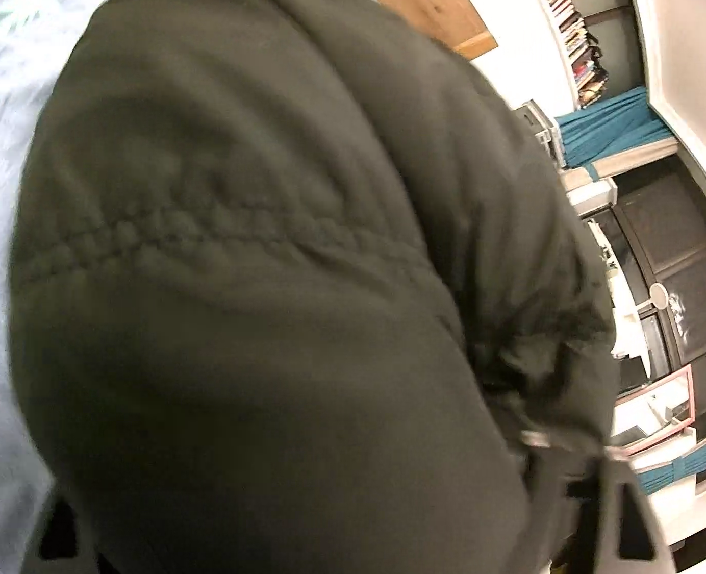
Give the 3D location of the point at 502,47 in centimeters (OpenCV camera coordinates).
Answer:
(79.3, -126.8, 115.4)

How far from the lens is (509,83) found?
4.480 ft

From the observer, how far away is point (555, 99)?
1.42m

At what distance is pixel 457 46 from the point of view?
1.14m

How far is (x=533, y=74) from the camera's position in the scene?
128.5cm

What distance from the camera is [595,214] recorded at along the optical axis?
1828 mm

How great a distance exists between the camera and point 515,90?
4.610 ft

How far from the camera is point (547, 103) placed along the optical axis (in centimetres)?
145.8

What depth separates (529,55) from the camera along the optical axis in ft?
3.85

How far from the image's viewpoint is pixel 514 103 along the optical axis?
1.49 m

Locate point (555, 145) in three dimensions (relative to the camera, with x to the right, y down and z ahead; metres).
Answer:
(1.208, -0.845, 1.448)

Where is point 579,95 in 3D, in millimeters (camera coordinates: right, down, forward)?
(1473, -1245, 1348)
